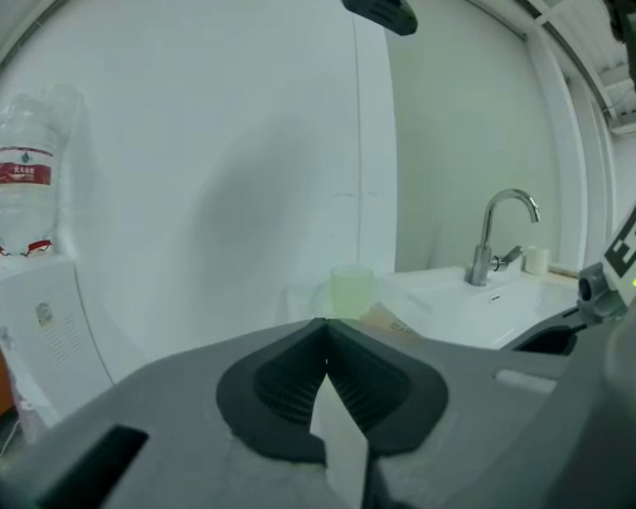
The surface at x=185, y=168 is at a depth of 36.1 centimeters.
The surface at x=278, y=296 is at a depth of 43.4 centimeters.
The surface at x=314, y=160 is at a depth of 38.4 centimeters.
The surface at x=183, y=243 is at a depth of 39.5 centimeters.
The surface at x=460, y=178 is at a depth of 65.5 centimeters.
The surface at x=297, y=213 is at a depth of 40.2 centimeters.
